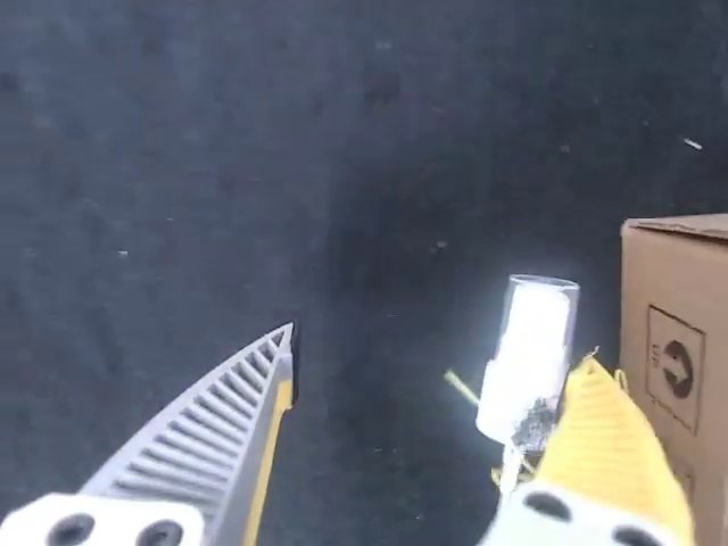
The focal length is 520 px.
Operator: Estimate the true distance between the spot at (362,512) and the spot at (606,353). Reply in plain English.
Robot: The spot at (362,512) and the spot at (606,353) are 9.3 centimeters apart.
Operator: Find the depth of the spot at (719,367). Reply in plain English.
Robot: The depth of the spot at (719,367) is 10.2 centimeters.
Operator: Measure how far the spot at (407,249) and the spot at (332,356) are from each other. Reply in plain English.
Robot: The distance of the spot at (407,249) from the spot at (332,356) is about 4.1 centimeters.
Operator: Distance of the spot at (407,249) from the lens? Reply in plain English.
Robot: Measured from the camera, the spot at (407,249) is 15.2 centimeters away.
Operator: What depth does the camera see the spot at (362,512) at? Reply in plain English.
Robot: The distance between the lens and the spot at (362,512) is 17.1 centimeters.
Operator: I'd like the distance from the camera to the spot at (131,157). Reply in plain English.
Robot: The distance from the camera to the spot at (131,157) is 15.2 centimeters.
